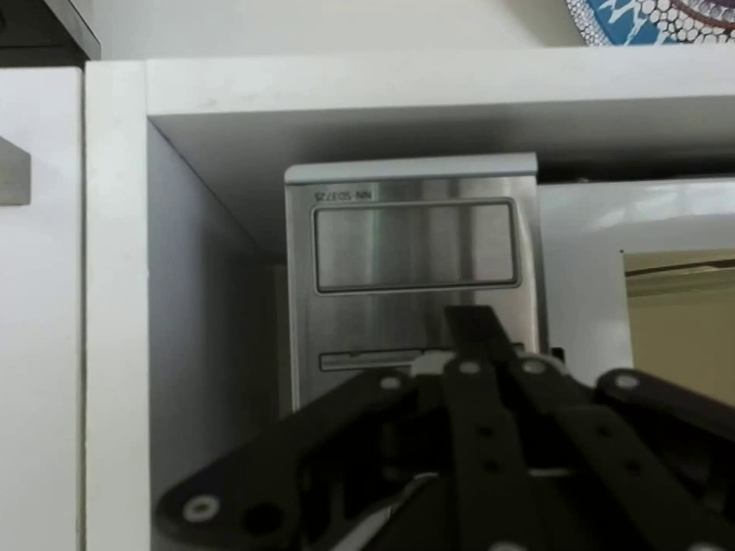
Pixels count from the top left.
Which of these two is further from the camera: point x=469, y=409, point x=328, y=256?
point x=328, y=256
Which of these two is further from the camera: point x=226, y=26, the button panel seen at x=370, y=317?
point x=226, y=26
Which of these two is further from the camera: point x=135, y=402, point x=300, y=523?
point x=135, y=402
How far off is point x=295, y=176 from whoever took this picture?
approx. 0.187 meters
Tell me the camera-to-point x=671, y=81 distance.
approx. 0.190 meters
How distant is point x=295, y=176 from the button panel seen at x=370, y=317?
approx. 0.053 meters
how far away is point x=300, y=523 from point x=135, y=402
approx. 0.102 meters
